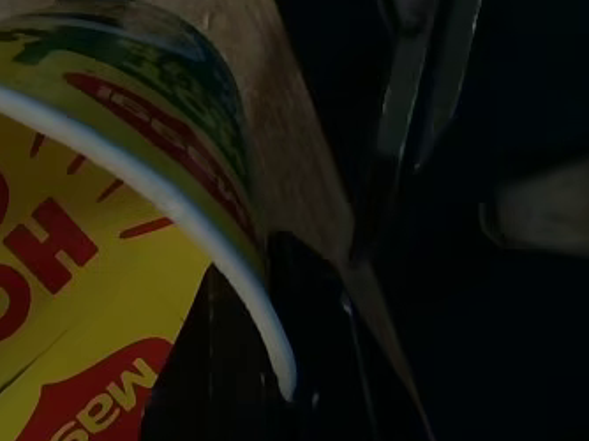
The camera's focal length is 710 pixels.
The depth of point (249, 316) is 7.6 centimeters.
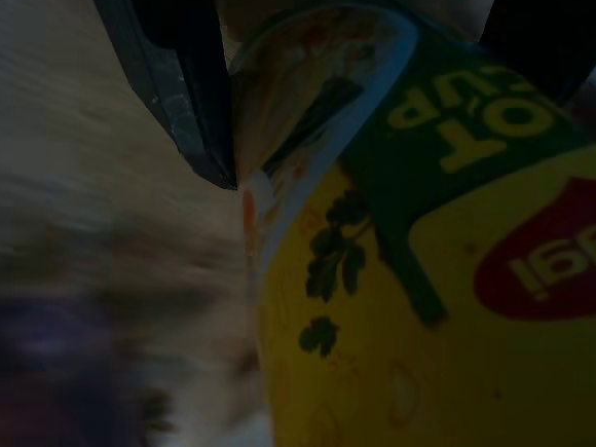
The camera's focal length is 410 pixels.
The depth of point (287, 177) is 6.6 centimeters.
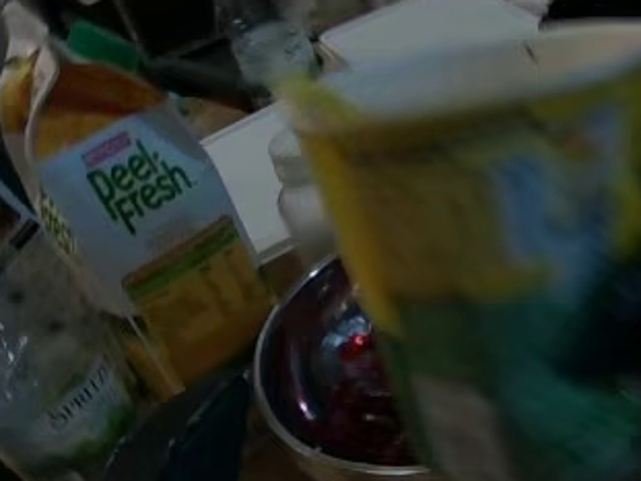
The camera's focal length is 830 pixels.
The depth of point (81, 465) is 41.2 centimeters.
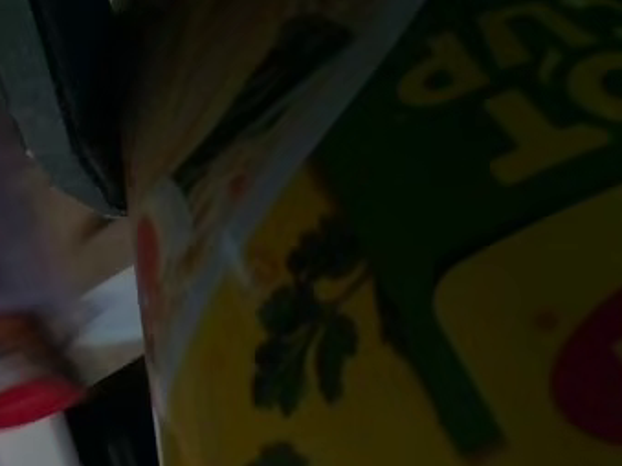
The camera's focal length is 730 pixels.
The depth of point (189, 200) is 6.4 centimeters.
